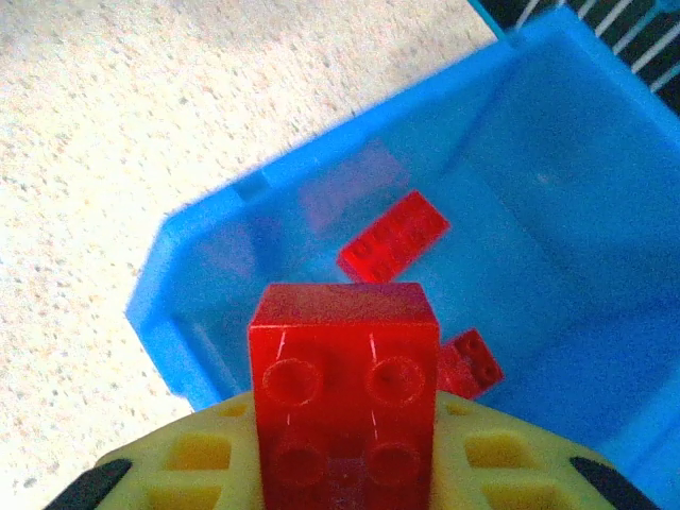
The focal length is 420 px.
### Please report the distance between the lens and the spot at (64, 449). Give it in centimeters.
20.7 centimeters

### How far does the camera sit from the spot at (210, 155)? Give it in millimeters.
268 millimeters

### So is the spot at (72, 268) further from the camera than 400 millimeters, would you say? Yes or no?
no

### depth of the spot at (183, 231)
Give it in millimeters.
135 millimeters

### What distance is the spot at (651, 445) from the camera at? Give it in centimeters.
13.3 centimeters

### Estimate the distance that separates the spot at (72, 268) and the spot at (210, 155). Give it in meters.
0.105 meters

